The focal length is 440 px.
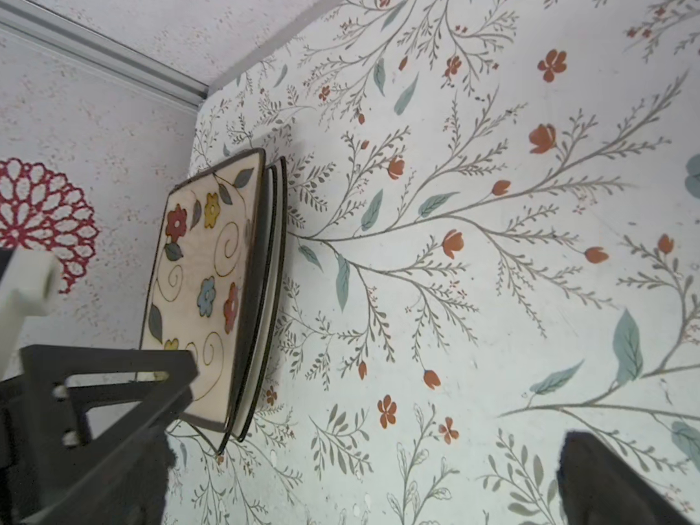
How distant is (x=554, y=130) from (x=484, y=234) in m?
0.064

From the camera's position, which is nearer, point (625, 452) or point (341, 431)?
point (625, 452)

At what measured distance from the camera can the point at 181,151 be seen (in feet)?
2.171

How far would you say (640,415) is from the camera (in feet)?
0.591

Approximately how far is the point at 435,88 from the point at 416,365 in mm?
171

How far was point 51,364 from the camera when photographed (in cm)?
21.5

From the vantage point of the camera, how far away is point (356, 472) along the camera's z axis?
291 millimetres

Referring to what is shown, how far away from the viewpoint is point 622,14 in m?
0.201

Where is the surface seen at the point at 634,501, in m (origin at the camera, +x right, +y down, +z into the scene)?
(0.047, 0.036, 0.074)

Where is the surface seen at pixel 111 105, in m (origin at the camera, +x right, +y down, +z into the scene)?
(-0.330, -0.207, 0.600)

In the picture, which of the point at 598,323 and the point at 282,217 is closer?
the point at 598,323

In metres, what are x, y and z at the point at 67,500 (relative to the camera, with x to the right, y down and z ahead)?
(-0.046, 0.036, 0.078)

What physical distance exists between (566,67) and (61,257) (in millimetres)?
592

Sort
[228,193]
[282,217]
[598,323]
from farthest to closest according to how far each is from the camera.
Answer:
[228,193] > [282,217] > [598,323]

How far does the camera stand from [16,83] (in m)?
0.531

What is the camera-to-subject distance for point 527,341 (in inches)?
8.60

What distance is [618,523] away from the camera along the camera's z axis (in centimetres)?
7.8

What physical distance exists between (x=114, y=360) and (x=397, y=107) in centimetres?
23.1

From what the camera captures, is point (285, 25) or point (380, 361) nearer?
point (380, 361)

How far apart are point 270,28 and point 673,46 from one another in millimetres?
443

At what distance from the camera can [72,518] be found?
0.074m

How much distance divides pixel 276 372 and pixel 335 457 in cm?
8.9

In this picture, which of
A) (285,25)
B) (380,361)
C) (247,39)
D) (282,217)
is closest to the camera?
(380,361)
